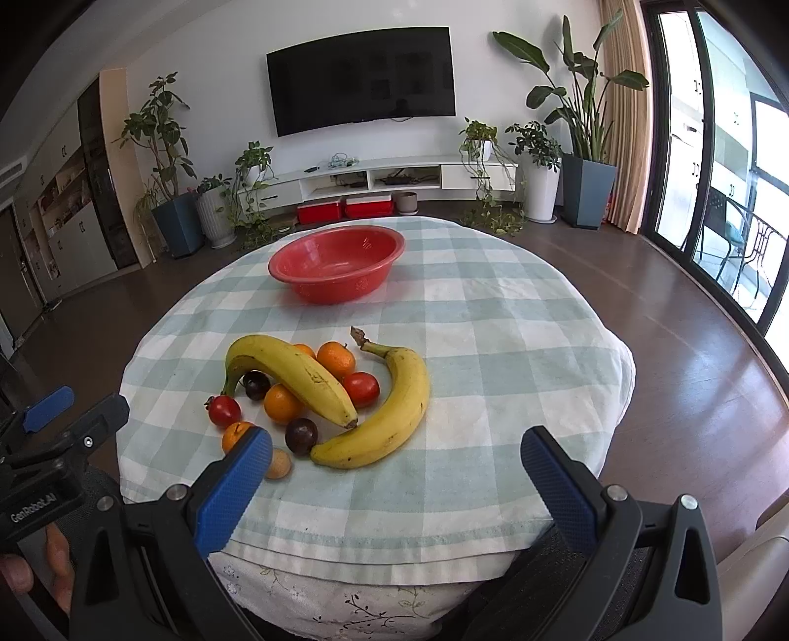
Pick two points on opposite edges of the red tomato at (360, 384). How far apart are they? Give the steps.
True span ≈ 3.1 cm
Edge pixels: (354, 372), (371, 404)
Span in the image = √((371 - 354)² + (404 - 372)²) = 36 px
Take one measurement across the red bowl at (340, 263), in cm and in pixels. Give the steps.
True span ≈ 16.6 cm
Edge pixels: (276, 279), (404, 249)
Span in the image = √((404 - 276)² + (279 - 249)²) = 131 px
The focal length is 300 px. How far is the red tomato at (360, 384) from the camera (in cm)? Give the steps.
Depth = focal length × true span / span in the image = 300 × 3.1 / 36 = 25.8 cm
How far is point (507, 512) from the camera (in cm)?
17.2
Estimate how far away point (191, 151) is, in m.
1.756
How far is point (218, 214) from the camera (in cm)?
191.5
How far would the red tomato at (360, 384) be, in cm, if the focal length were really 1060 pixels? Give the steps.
Depth = focal length × true span / span in the image = 1060 × 3.1 / 36 = 91.3 cm
